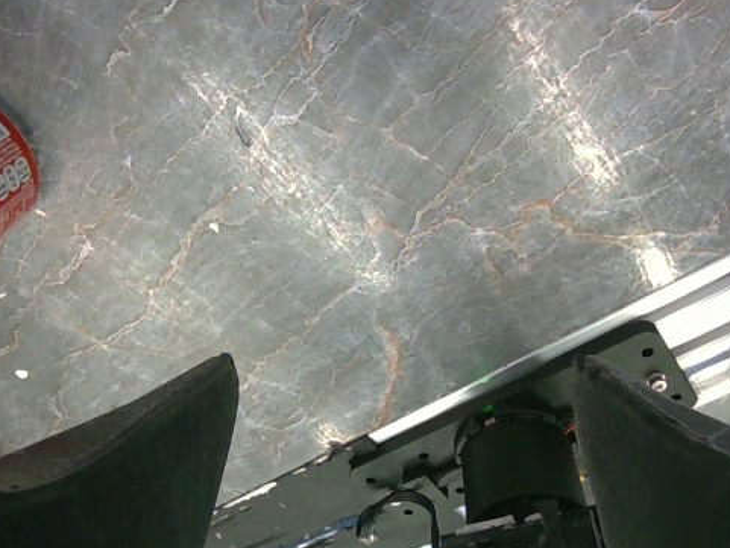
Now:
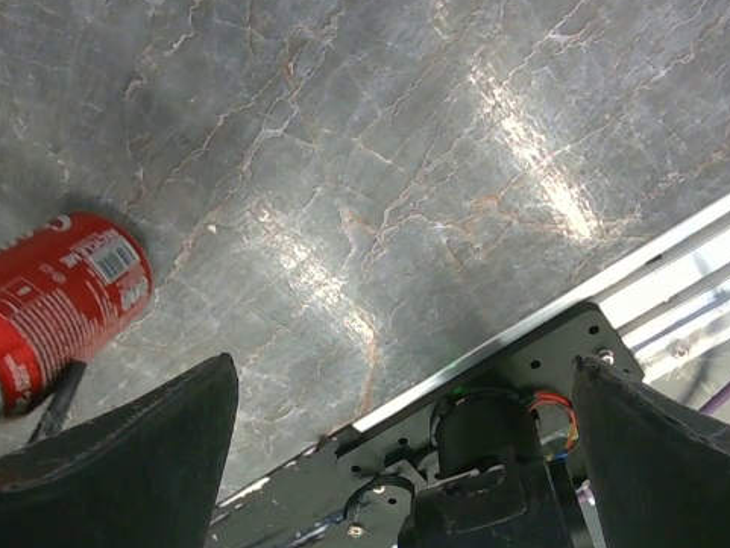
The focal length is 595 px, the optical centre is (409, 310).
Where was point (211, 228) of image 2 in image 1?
[213, 226]
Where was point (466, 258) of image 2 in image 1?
[508, 269]
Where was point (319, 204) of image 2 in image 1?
[339, 203]
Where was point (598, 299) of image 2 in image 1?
[655, 317]
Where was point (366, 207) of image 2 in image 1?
[395, 208]
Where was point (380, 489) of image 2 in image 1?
[396, 503]
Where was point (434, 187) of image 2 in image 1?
[477, 188]
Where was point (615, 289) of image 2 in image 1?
[675, 307]
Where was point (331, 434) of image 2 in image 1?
[345, 444]
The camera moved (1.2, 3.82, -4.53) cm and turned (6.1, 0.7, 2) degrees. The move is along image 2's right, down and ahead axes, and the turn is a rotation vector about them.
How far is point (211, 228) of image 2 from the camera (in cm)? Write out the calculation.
In image 1: (213, 226)
Lens distortion: small
Corrected for the turn = (213, 226) rotated by (-6.1, -0.7, -2) degrees = (205, 297)
Shift in y = 297 − 228 = 69 px
Pixels from centre = 297 − 310 = -13 px
Depth = (focal length × move down − pixels from centre × move ahead) / shift = (595 × 3.82 − (-13) × (-4.53)) / 69 = (2272.9 − 58.89) / 69 = 2214.01 / 69 = 32.1 cm
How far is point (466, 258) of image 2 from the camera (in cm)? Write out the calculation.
In image 1: (508, 269)
Lens distortion: small
Corrected for the turn = (508, 269) rotated by (-6.1, -0.7, -2) degrees = (500, 329)
Shift in y = 329 − 258 = 71 px
Pixels from centre = 329 − 310 = 19 px
Depth = (focal length × move down − pixels from centre × move ahead) / shift = (595 × 3.82 − 19 × (-4.53)) / 71 = (2272.9 − (-86.07)) / 71 = 2358.97 / 71 = 33.2 cm
